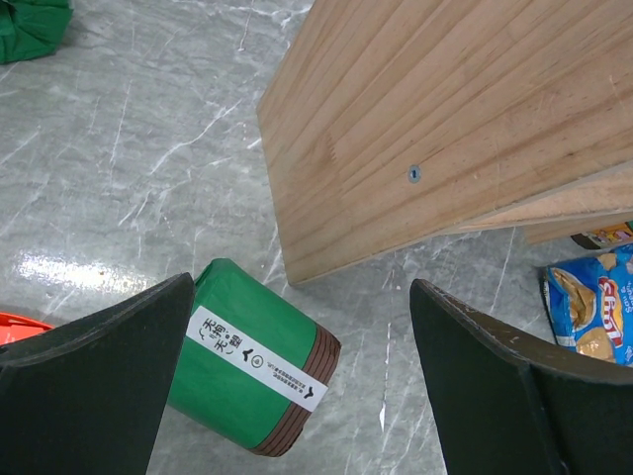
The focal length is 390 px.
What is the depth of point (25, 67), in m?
0.335
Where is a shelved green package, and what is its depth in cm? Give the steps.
Pixel: (255, 368)
Edge pixels: (207, 426), (282, 299)
Size in pixels = √((282 - 207)² + (426 - 299)²) = 147 px
True size ≈ 9.6 cm
Depth = focal length × true size / size in pixels = 390 × 9.6 / 147 = 25.5 cm
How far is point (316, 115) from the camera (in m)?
0.308
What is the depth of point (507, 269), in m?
0.539
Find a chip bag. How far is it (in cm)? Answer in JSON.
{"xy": [587, 291], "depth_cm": 52.0}
